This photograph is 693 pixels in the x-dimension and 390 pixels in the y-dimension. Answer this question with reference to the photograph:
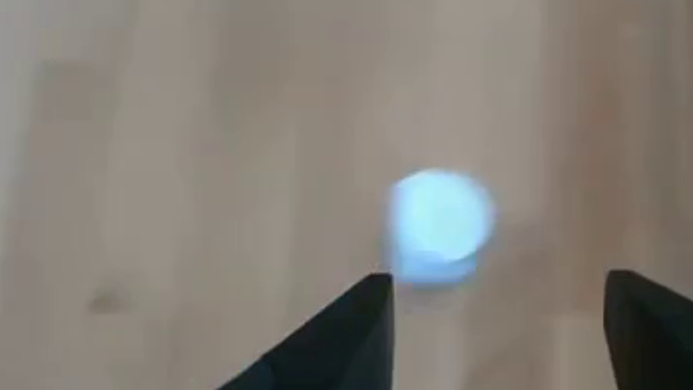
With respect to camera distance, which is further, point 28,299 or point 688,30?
point 688,30

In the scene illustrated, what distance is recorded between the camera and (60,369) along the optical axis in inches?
13.26

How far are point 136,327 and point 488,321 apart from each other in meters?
0.181

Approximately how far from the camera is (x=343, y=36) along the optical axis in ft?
1.228

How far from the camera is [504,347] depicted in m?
0.338

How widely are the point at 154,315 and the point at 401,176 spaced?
0.146m

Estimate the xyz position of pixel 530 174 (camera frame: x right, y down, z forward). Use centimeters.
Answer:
(10.6, -1.2, 35.8)

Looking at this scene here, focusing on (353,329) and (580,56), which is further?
(580,56)

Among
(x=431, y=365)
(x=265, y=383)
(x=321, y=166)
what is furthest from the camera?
(x=321, y=166)

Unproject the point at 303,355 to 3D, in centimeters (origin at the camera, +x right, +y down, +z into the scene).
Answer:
(-0.5, 1.8, 7.5)

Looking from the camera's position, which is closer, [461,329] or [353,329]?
[353,329]

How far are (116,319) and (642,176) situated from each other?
29.6cm

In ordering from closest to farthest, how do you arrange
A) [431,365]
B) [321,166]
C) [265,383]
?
1. [265,383]
2. [431,365]
3. [321,166]

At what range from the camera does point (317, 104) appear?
365 millimetres

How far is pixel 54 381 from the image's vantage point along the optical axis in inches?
13.22

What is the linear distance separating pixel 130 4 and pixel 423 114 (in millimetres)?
174

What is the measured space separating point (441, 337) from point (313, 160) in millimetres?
118

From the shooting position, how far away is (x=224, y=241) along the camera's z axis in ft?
1.147

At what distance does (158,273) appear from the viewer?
1.136ft

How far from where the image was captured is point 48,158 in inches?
14.12

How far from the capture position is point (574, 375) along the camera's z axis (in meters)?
0.334

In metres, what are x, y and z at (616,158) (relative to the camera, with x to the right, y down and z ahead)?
(0.159, -0.022, 0.360)

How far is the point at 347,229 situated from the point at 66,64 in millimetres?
175
